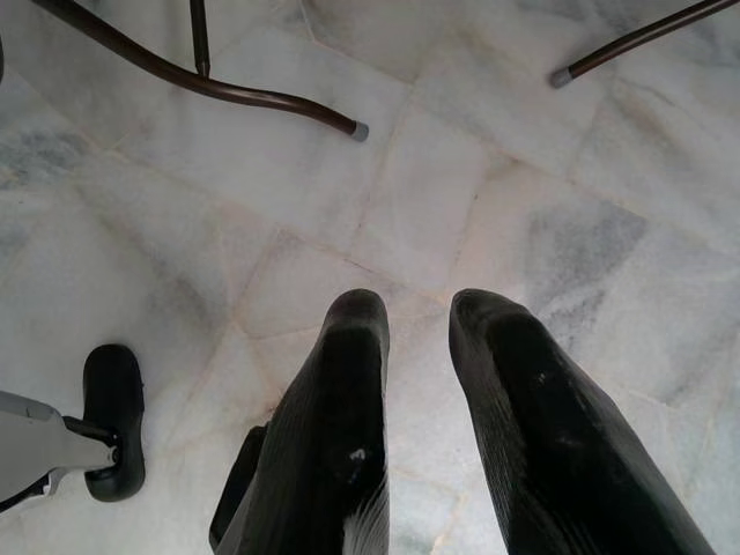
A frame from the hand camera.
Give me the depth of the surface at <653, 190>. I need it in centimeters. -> about 73.4 cm
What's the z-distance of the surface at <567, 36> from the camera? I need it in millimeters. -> about 782 mm
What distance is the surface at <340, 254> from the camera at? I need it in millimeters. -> about 676 mm
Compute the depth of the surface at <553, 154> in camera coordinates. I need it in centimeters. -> about 73.2 cm
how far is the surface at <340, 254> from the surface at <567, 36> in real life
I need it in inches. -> about 21.2 in
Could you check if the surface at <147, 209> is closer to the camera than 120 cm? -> yes
